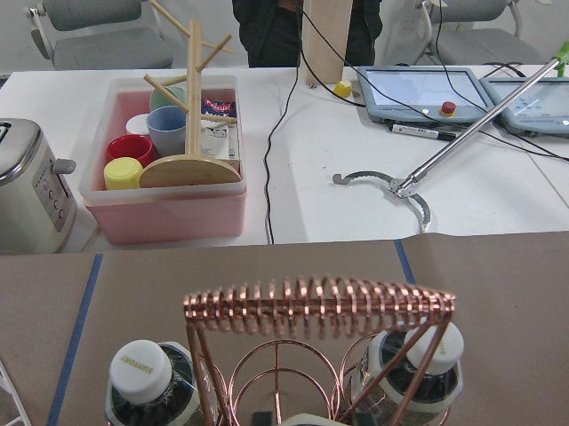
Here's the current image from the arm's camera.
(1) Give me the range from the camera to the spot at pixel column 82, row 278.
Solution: 0.515 m.
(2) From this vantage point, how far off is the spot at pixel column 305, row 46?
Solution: 0.987 m.
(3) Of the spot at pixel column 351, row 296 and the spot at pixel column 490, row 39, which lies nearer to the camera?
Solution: The spot at pixel column 351, row 296.
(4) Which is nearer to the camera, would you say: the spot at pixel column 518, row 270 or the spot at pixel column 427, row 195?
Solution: The spot at pixel column 518, row 270.
